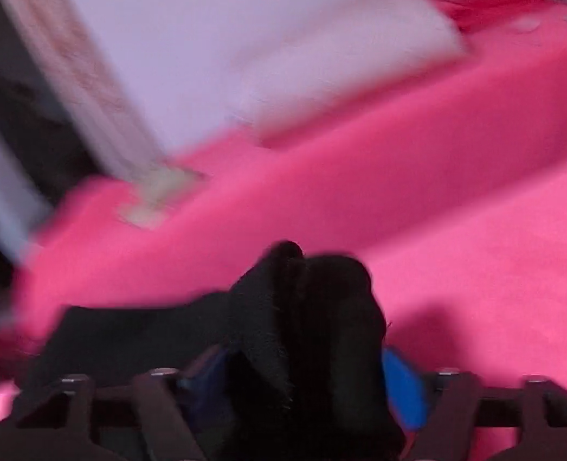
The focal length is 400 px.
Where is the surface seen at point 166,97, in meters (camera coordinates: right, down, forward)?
(-0.437, -0.496, 1.419)

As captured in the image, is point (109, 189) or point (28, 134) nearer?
point (109, 189)

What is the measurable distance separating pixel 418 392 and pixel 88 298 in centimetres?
103.2

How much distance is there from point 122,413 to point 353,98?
2.521 ft

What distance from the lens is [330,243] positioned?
30.79 inches

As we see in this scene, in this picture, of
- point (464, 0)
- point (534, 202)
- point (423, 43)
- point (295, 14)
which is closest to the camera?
point (534, 202)

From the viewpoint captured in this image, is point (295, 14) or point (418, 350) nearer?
point (418, 350)

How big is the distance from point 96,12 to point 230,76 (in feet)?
2.725

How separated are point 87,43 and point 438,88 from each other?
1.296 metres

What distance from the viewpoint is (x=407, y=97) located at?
71.5cm

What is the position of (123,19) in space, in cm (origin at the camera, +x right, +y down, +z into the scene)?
(-58.9, -77.2, 125.8)

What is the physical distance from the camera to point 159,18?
4.113ft

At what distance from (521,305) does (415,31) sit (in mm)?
671

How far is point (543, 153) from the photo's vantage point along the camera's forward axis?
2.132ft

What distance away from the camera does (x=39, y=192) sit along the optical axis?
195.1 cm

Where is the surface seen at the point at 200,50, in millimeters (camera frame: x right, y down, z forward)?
(-296, -633, 1314)

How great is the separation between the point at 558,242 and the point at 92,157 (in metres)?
1.860

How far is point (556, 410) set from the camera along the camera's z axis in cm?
6.9

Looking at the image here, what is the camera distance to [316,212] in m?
0.763

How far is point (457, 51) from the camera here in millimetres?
703

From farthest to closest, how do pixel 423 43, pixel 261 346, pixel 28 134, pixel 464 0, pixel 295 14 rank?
pixel 28 134 → pixel 295 14 → pixel 464 0 → pixel 423 43 → pixel 261 346

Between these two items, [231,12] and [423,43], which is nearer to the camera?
[423,43]

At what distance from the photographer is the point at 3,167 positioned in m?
1.779
